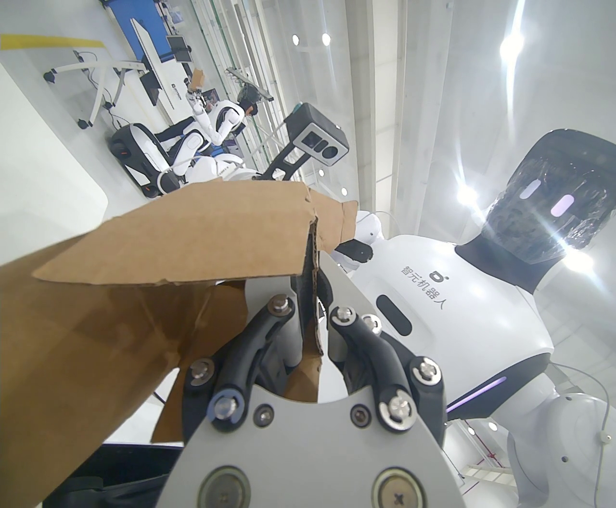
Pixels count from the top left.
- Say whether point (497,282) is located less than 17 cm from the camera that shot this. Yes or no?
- no
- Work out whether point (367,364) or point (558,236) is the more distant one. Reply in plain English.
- I think point (558,236).
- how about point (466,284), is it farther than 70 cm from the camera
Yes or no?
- no
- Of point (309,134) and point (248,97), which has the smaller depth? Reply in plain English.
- It looks like point (309,134) is nearer.
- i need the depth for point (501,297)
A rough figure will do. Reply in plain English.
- It's about 29 cm away.
